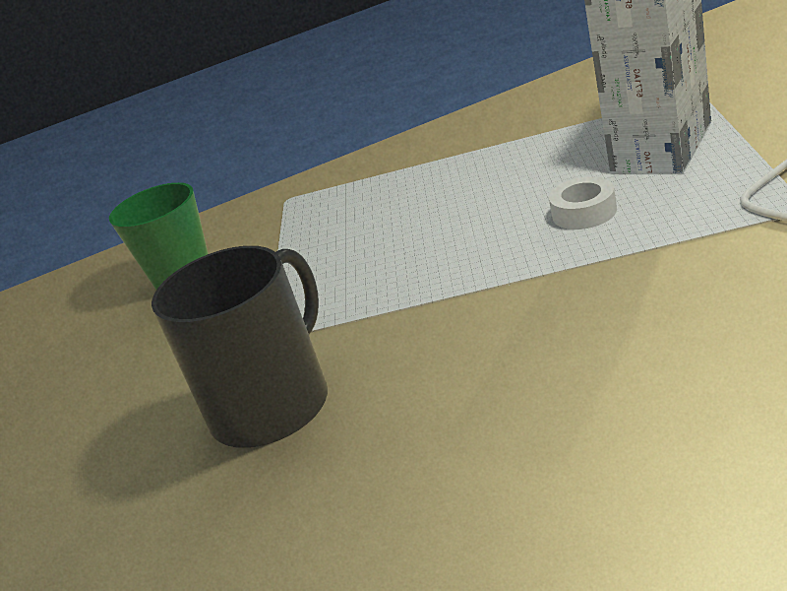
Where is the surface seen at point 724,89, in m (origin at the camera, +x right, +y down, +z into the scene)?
(0.315, -0.196, 0.897)

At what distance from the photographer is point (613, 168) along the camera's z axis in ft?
2.644

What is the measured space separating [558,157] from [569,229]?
0.446 feet

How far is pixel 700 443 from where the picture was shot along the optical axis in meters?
0.524

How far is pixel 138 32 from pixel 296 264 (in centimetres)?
340.8

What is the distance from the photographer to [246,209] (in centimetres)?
94.7

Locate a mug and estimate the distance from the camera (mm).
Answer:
(246, 344), 583 mm

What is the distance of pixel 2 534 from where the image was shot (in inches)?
24.18

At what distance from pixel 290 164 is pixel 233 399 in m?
2.262

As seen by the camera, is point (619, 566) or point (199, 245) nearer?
point (619, 566)

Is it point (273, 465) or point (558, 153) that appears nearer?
point (273, 465)

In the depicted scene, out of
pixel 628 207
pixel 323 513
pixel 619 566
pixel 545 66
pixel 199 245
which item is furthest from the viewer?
pixel 545 66

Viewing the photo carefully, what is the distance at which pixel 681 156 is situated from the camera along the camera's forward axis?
76.9 centimetres

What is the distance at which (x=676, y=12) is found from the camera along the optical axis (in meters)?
0.728

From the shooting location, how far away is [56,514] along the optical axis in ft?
2.024

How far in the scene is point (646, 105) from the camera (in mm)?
758

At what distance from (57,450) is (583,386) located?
37.5cm

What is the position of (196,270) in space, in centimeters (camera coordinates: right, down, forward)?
(-13.4, -1.7, 64.0)
